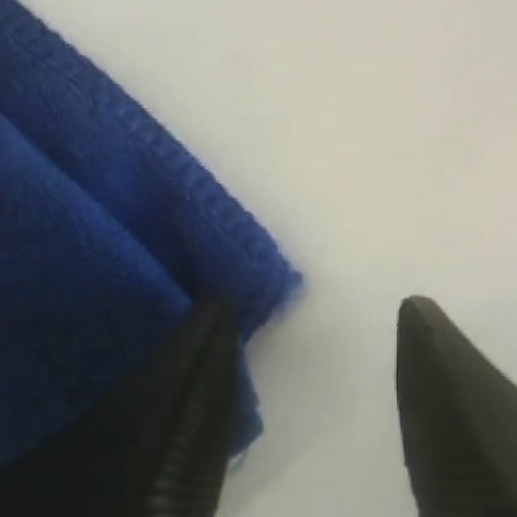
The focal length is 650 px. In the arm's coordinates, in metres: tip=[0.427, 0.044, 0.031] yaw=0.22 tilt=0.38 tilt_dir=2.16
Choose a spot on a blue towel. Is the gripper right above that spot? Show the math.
Blue towel: at (60, 232)
Going straight down, the gripper lands at: (327, 310)
Offset right in the picture ~ -0.056 m
Offset up in the picture ~ 0.019 m
Picture right, in the arm's axes = (cos(yaw), sin(yaw)) = (cos(0.22), sin(0.22)) = (0.976, 0.218)
Picture up, in the arm's axes = (-sin(yaw), cos(yaw)) = (-0.218, 0.976)
Move = offset right * picture right + offset up * picture up = -0.056 * (0.976, 0.218) + 0.019 * (-0.218, 0.976) = (-0.059, 0.006) m
Goal = tip + move = (0.427, 0.044) + (-0.059, 0.006) = (0.368, 0.050) m
Length of the move = sqrt((-0.059)**2 + 0.006**2) = 0.059 m
Lined up (within 0.02 m)? 0.059 >= 0.02, so no
